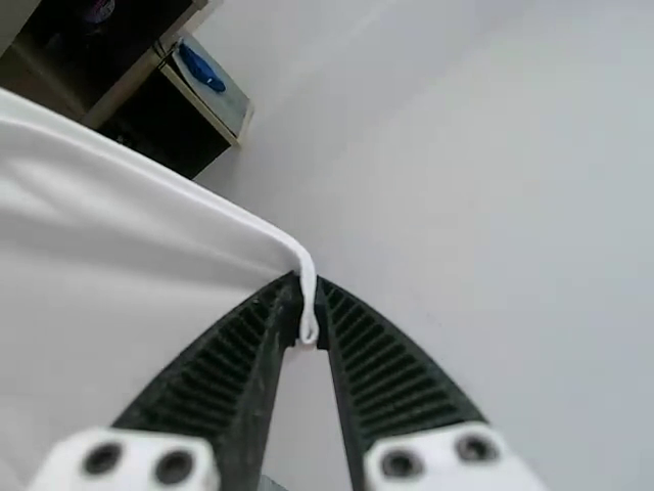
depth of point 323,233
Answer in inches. 32.5 inches
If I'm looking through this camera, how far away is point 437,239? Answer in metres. 0.696 metres
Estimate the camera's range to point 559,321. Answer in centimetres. 55.1 centimetres
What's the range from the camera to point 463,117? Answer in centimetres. 78.8 centimetres
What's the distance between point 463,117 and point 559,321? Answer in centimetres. 38.8 centimetres
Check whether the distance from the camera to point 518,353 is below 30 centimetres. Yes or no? no
